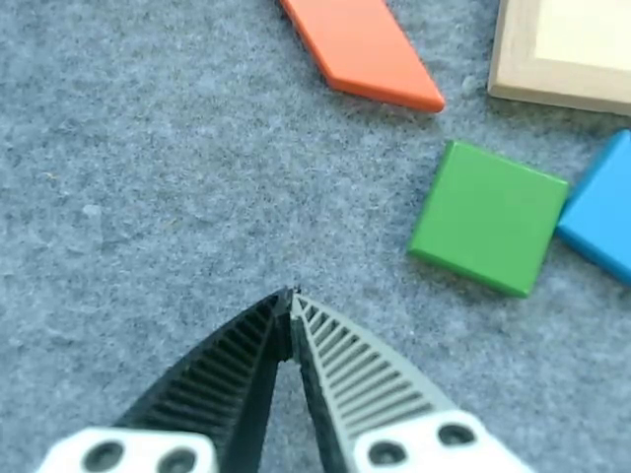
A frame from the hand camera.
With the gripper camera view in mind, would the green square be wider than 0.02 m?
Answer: Yes
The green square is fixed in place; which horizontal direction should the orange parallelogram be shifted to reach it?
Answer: Right
